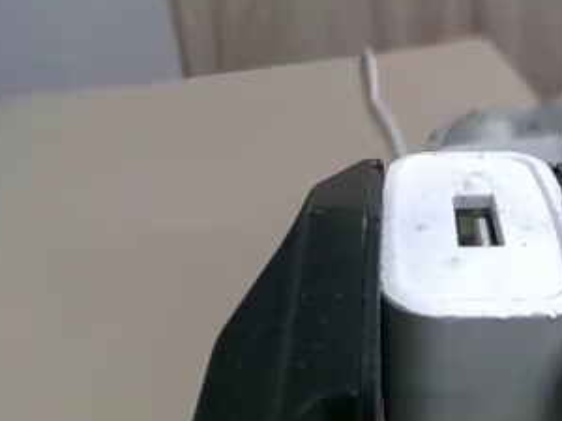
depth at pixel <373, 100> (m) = 0.640
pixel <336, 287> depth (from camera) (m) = 0.070
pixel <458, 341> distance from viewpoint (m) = 0.071
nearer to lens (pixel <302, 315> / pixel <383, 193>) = pixel <302, 315>
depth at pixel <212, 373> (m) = 0.066
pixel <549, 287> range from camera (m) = 0.071
